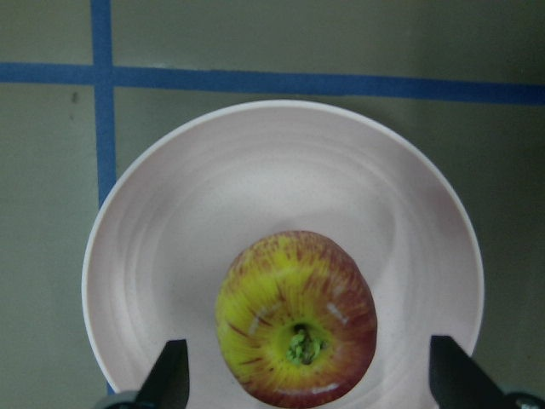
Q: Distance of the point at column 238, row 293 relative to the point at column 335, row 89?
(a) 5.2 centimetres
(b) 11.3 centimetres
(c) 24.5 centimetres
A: b
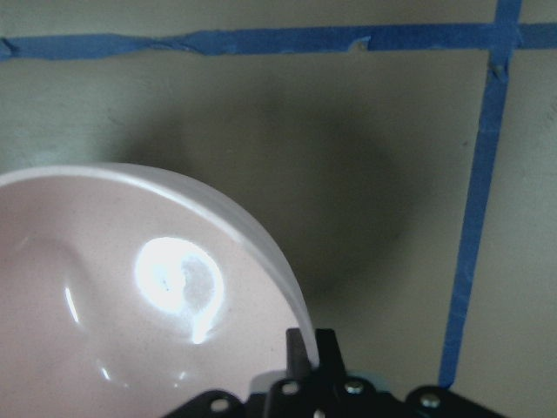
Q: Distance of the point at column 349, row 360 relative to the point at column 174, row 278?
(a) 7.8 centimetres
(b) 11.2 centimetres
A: b
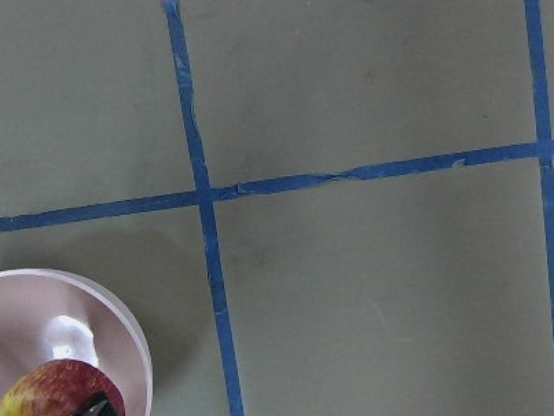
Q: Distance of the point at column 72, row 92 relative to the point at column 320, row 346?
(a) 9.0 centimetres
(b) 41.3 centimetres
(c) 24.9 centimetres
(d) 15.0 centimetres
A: c
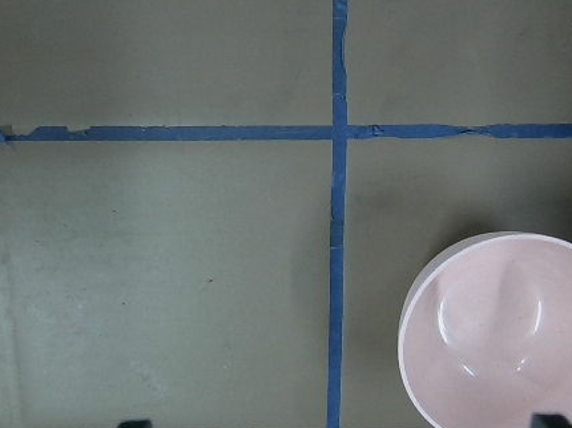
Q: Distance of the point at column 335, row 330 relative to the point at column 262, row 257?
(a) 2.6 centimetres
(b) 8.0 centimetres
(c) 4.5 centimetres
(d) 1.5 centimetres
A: b
